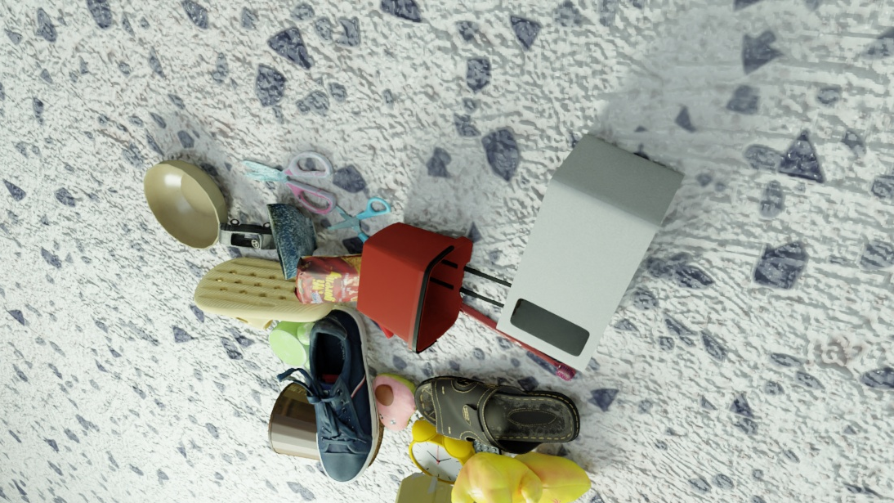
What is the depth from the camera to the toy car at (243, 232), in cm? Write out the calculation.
Edge pixels: (219, 232), (273, 238)
True size parallel to the image plane ~ 8.5 cm
Apparent size = sqrt((273 - 219)**2 + (238 - 232)**2) = 54 px
Focal length ~ 750 px
Depth = focal length * true size / apparent size = 750 * 8.5 / 54 = 118.1 cm
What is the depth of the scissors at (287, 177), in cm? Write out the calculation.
Edge pixels: (243, 160), (331, 211)
True size parallel to the image plane ~ 14.7 cm
Apparent size = sqrt((331 - 243)**2 + (211 - 160)**2) = 102 px
Depth = focal length * true size / apparent size = 750 * 14.7 / 102 = 108.1 cm
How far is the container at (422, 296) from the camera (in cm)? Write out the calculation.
Edge pixels: (438, 233), (411, 350)
True size parallel to the image plane ~ 15.9 cm
Apparent size = sqrt((438 - 411)**2 + (350 - 233)**2) = 120 px
Depth = focal length * true size / apparent size = 750 * 15.9 / 120 = 99.4 cm
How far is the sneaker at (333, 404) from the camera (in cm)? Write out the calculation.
Edge pixels: (316, 321), (346, 482)
True size parallel to the image plane ~ 25.6 cm
Apparent size = sqrt((346 - 316)**2 + (482 - 321)**2) = 164 px
Depth = focal length * true size / apparent size = 750 * 25.6 / 164 = 117.1 cm
